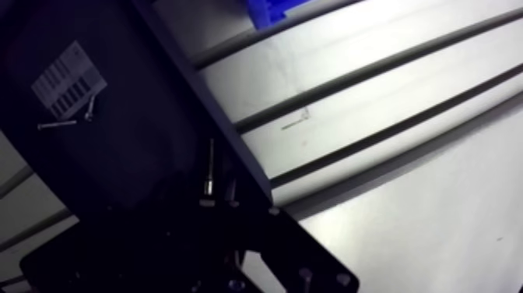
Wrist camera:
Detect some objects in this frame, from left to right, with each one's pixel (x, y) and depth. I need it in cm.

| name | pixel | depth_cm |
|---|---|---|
| silver metal screw | [89, 115] | 16.3 |
| silver metal screw | [344, 280] | 9.1 |

